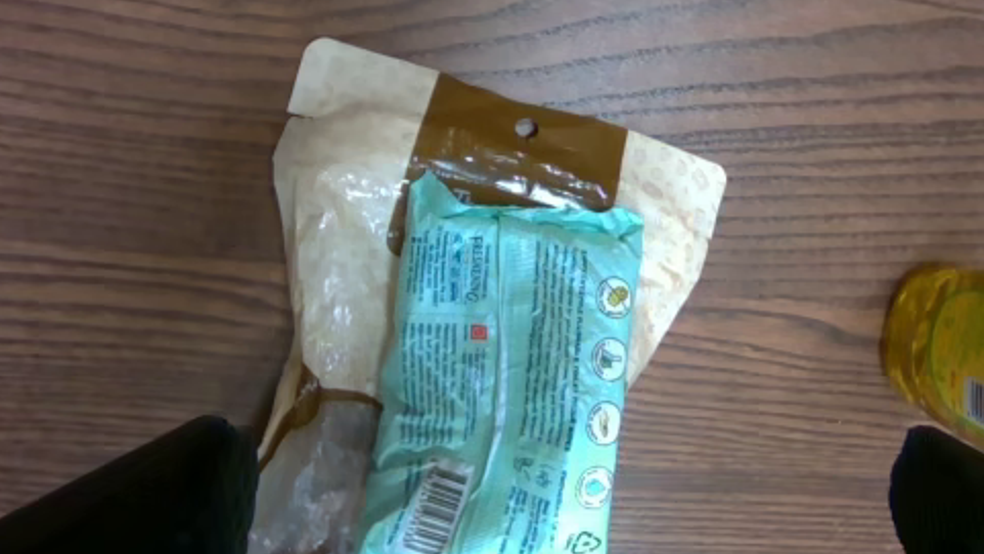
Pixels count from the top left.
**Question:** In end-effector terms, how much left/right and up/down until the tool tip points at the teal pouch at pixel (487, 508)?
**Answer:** Shift 0.9 in to the left and 3.6 in down.

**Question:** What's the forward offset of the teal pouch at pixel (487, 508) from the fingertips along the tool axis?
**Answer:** It's 2.7 in.

